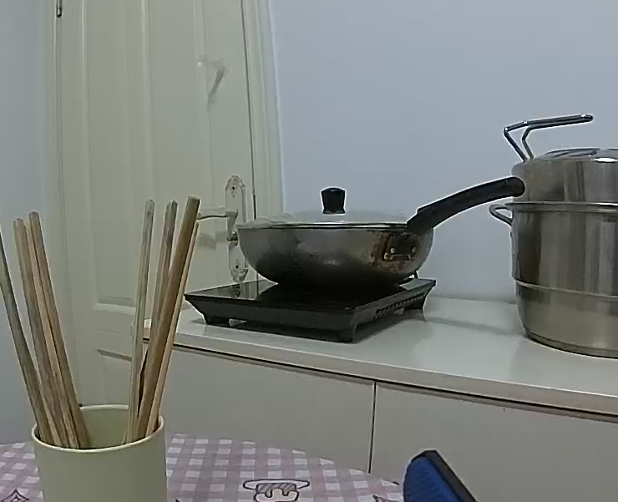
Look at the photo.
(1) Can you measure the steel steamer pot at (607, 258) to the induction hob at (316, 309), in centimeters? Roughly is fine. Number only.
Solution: 37
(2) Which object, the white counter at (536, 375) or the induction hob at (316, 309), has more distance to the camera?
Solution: induction hob
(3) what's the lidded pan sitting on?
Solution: It's sitting on a flat black hob on top of the counter.
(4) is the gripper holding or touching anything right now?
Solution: No, nothing can be seen being held or touched by a gripper.
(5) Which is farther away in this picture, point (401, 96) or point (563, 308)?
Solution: point (401, 96)
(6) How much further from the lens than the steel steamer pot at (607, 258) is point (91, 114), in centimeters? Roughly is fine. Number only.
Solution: 98
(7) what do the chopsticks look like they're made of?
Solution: They look like they're made of wood or bamboo.
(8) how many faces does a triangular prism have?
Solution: Five faces
